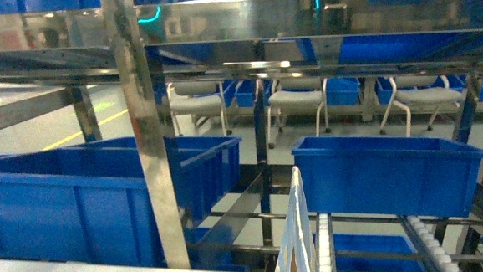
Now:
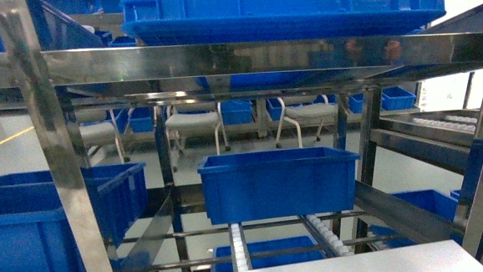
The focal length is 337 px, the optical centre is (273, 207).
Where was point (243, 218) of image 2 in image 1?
[334, 209]
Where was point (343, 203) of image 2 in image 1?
[456, 209]
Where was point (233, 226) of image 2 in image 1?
[322, 216]
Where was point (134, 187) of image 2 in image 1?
[227, 161]
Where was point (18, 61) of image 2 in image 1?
[112, 17]
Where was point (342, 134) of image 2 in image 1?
[465, 125]
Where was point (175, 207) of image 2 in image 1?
[265, 186]
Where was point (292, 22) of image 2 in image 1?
out of view
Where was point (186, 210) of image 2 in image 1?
[276, 191]
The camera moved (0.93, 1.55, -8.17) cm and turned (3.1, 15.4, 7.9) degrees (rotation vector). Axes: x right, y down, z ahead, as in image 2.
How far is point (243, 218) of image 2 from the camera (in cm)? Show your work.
Match in image 1: (334, 209)
Lens distortion: small
Without the rotation = (334, 209) rotated by (-3.1, -15.4, -7.9) degrees = (244, 225)
Shift in y = 225 - 218 = 7 px, too small to triangulate
Depth ~ 99.8 cm
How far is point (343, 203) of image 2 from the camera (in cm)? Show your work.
Match in image 1: (456, 209)
Lens distortion: small
Without the rotation = (456, 209) rotated by (-3.1, -15.4, -7.9) degrees = (352, 209)
Shift in x = 352 - 343 = 9 px, too small to triangulate
Depth ~ 104.2 cm
